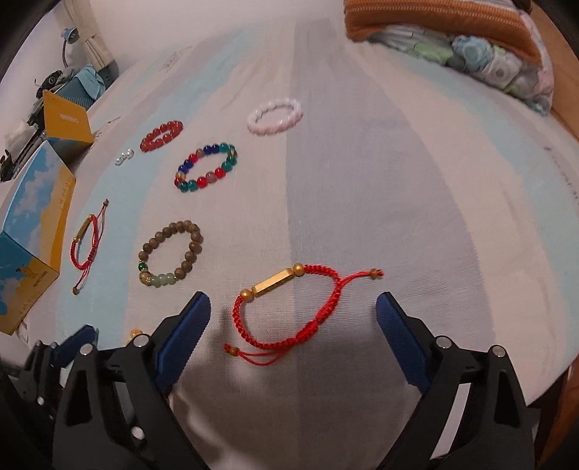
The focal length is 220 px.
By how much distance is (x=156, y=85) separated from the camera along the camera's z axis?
486 mm

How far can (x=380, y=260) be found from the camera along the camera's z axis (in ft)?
0.477

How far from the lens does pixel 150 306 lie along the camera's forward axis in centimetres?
14.3

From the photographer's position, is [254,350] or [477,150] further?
[477,150]

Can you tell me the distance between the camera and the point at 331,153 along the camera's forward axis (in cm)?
19.9

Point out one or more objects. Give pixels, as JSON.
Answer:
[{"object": "red cord bracelet", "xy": [289, 310]}]

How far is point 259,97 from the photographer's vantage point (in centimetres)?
28.7

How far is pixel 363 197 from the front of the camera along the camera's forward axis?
0.171m

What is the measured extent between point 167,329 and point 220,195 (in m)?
0.132

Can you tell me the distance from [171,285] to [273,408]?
4.52 inches

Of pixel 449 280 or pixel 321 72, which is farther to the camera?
pixel 321 72

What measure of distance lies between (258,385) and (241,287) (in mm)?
67

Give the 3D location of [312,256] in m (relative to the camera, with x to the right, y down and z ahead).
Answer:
(0.012, 0.014, 0.152)

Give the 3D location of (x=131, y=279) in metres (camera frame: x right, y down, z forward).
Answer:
(-0.144, 0.038, 0.155)

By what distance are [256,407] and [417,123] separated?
0.324m

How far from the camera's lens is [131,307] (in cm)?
14.3

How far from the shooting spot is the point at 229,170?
0.659ft

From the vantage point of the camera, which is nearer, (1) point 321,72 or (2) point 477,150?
(2) point 477,150
